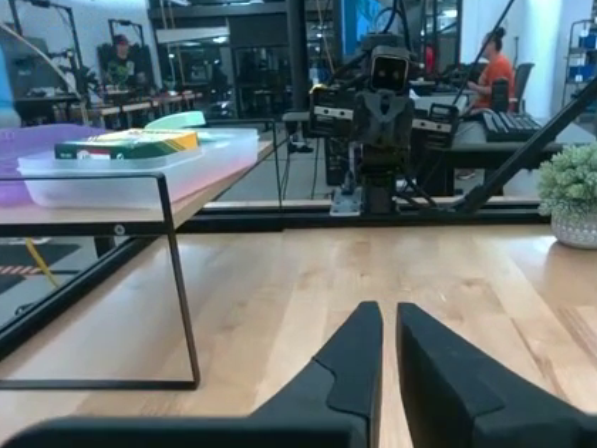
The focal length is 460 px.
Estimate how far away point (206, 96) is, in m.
4.22
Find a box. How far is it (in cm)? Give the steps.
Location: (137, 142)
Edges: (57, 144), (198, 144)
Size in the image = 198 − 57 = 141 px
Actual size ≈ 11.8 cm
Depth = focal length × actual size ÷ size in the image = 460 × 11.8 ÷ 141 = 38.5 cm
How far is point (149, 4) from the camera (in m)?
4.06
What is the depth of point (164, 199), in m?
0.33
